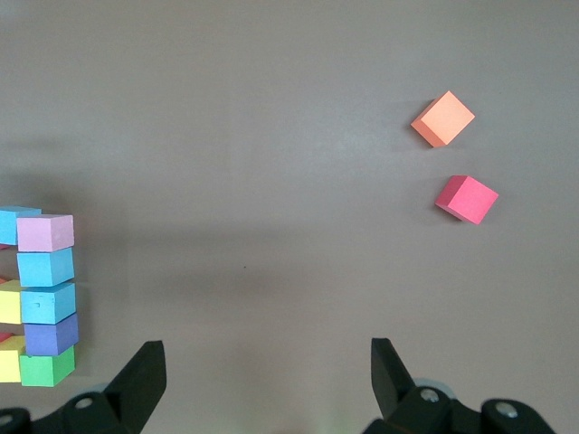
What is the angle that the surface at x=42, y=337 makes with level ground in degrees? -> 1°
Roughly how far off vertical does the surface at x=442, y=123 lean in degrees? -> 89°
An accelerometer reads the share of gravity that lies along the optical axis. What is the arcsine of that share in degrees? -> 83°
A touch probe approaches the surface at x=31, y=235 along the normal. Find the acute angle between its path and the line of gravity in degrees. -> 1°
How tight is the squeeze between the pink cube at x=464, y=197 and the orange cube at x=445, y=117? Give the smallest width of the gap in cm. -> 6 cm
